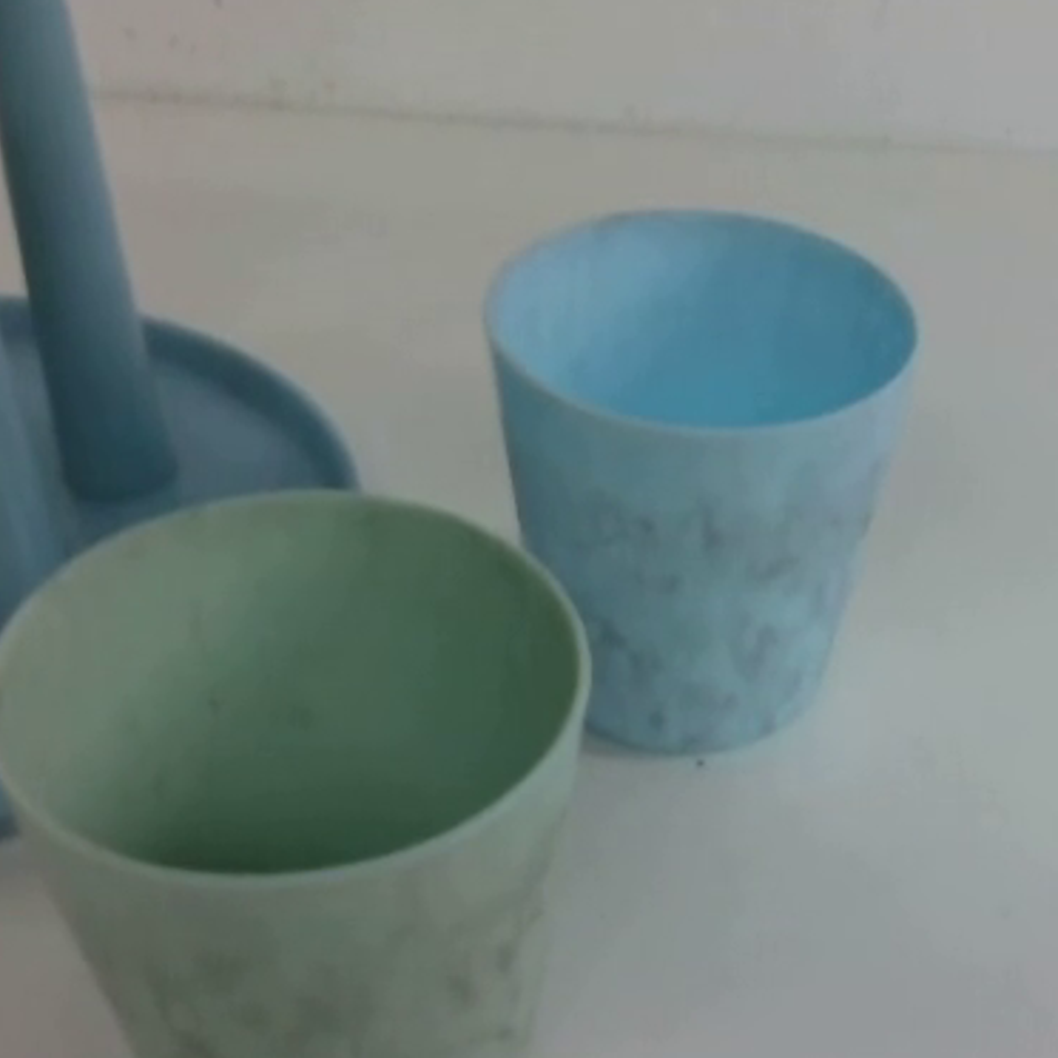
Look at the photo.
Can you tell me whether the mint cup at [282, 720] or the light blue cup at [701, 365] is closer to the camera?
The mint cup.
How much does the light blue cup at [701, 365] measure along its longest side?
About 4.1 inches.
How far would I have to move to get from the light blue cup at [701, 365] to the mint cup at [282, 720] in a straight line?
Roughly 4.9 inches.
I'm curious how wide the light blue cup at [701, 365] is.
2.7 inches wide.
